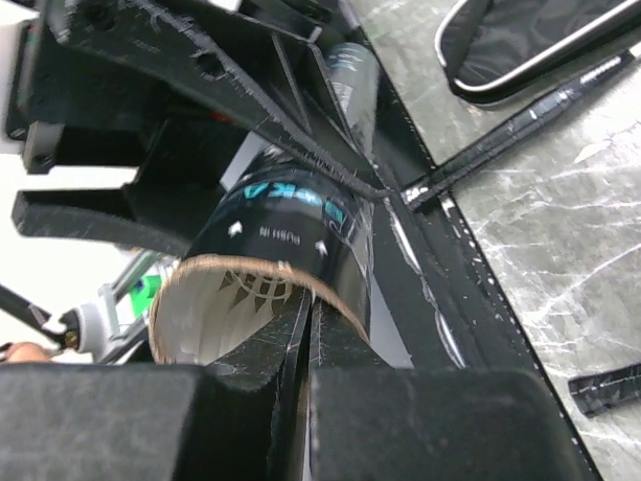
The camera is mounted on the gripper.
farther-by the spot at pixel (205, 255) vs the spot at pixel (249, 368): 0.036 m
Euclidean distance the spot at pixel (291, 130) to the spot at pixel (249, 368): 0.097 m
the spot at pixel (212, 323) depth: 0.141 m
